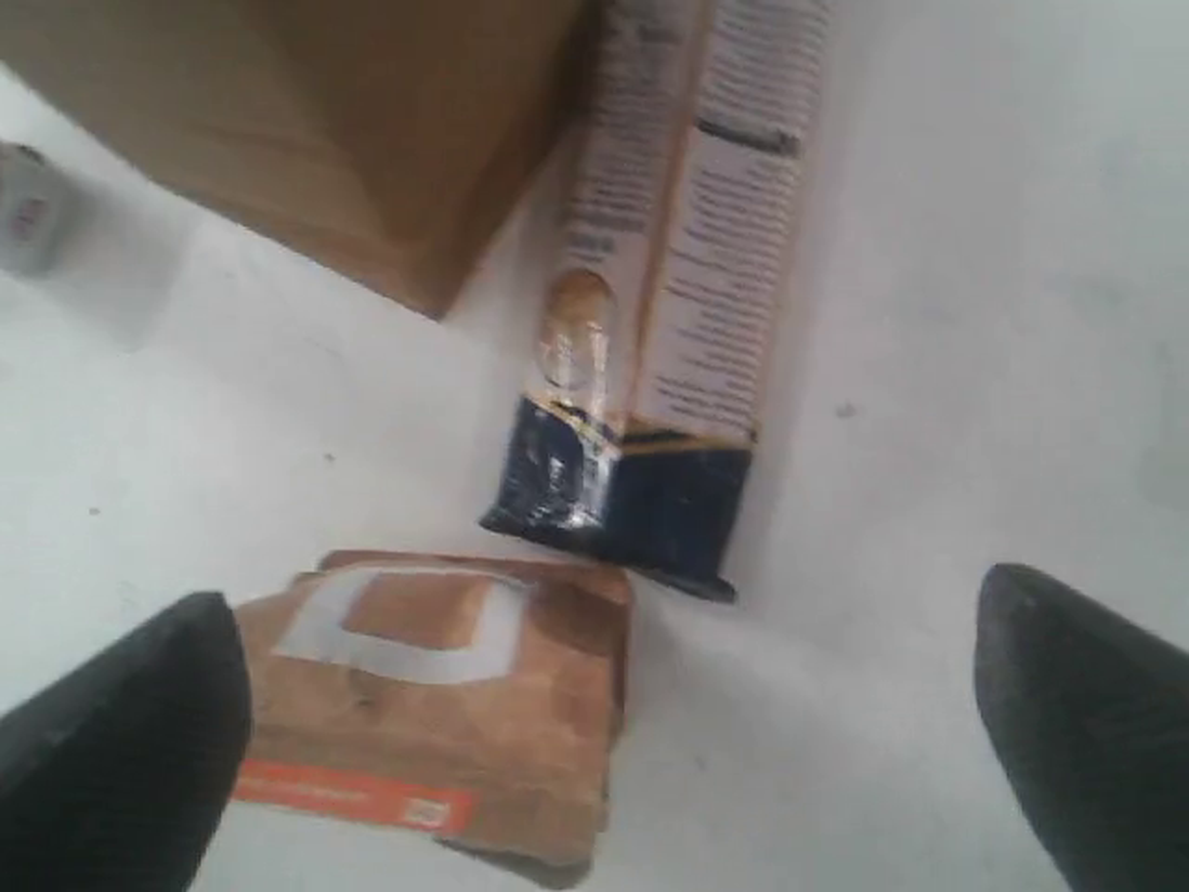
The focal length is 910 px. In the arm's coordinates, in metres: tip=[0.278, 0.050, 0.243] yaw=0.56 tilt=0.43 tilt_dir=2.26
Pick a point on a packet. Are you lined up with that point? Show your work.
Packet: at (638, 419)
Spot straight below the gripper: (619, 540)
Gap right in the image ~ 0.006 m
Gap up in the image ~ 0.043 m
Image right, in the arm's axes = (cos(yaw), sin(yaw)) = (cos(0.56), sin(0.56)) = (0.847, 0.531)
Image up, in the arm's axes = (-sin(yaw), cos(yaw)) = (-0.531, 0.847)
Move = gap right * image right + gap up * image up = 0.006 * (0.847, 0.531) + 0.043 * (-0.531, 0.847) = (-0.018, 0.040) m
New position = tip + move = (0.278, 0.050) + (-0.018, 0.040) = (0.260, 0.090) m
Length of the move = sqrt((-0.018)**2 + 0.040**2) = 0.044 m
Lined up (within 0.02 m)? 0.044 >= 0.02, so no
